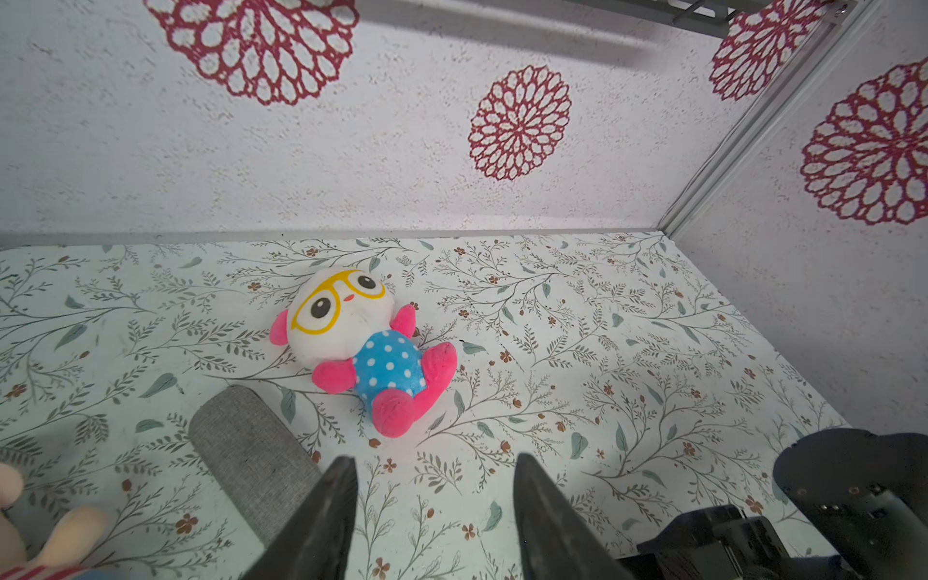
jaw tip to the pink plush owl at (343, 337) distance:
245 mm.
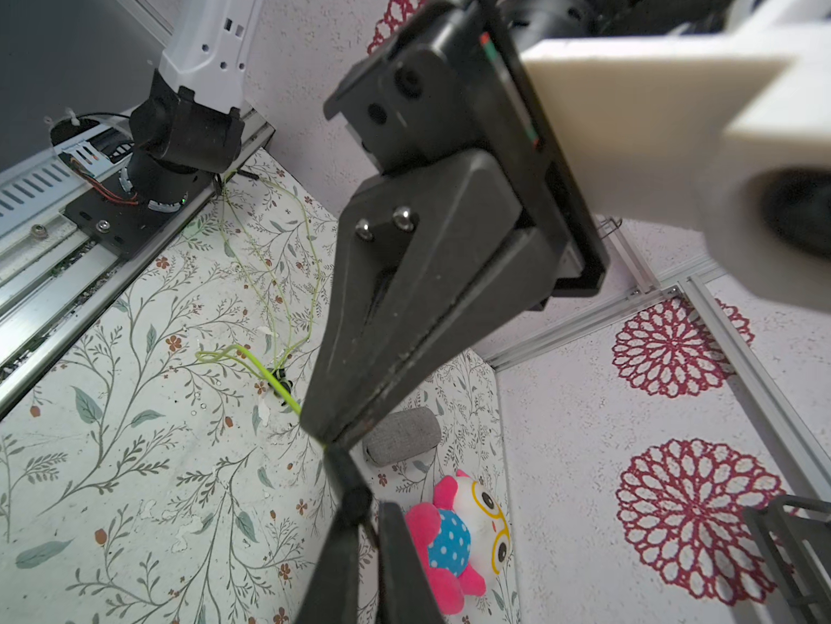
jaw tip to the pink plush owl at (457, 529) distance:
441 mm.
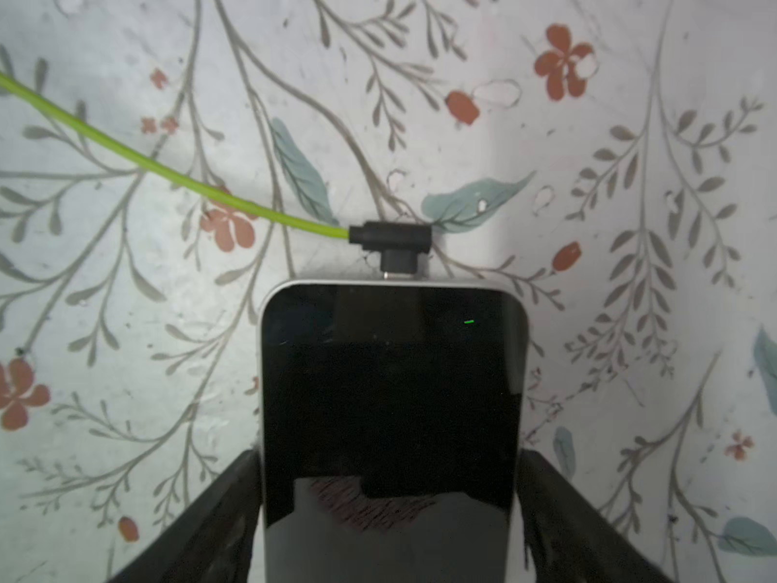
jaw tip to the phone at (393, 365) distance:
32 mm.
